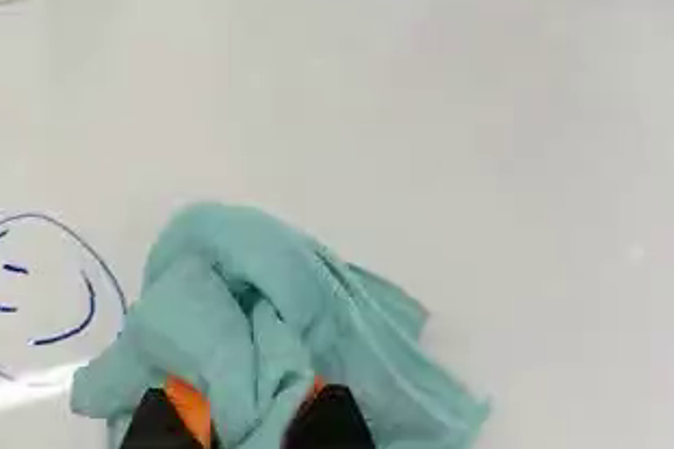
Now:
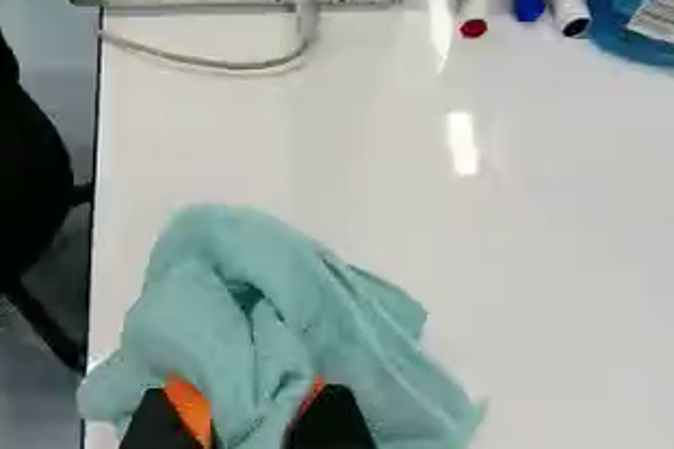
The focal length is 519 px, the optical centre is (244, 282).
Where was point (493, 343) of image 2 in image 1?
[240, 201]
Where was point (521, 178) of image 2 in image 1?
[262, 52]
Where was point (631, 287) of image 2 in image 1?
[366, 130]
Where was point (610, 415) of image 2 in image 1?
[350, 244]
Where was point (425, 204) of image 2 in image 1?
[173, 89]
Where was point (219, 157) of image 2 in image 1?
out of view
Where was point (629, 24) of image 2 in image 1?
out of view
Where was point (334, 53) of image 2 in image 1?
out of view
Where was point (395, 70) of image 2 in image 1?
out of view
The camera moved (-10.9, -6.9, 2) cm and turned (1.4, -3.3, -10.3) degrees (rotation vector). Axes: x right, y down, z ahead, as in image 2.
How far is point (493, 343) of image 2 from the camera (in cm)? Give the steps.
In image 1: (240, 201)
Lens distortion: small
Without the rotation = (240, 201) rotated by (-1.4, 3.3, 10.3) degrees = (283, 217)
Parallax in x = 283 − 493 = -210 px
Pixels from centre = 283 − 244 = 39 px
Depth = (focal length × move right − pixels from centre × move ahead) / parallax = (519 × (-10.9) − 39 × 2) / (-210) = (-5657.1 − 78) / (-210) = -5735.1 / (-210) = 27.3 cm
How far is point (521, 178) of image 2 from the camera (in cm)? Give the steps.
In image 1: (262, 52)
Lens distortion: small
Without the rotation = (262, 52) rotated by (-1.4, 3.3, 10.3) degrees = (331, 75)
Parallax in x = 331 − 521 = -190 px
Pixels from centre = 331 − 244 = 87 px
Depth = (focal length × move right − pixels from centre × move ahead) / parallax = (519 × (-10.9) − 87 × 2) / (-190) = (-5657.1 − 174) / (-190) = -5831.1 / (-190) = 30.7 cm
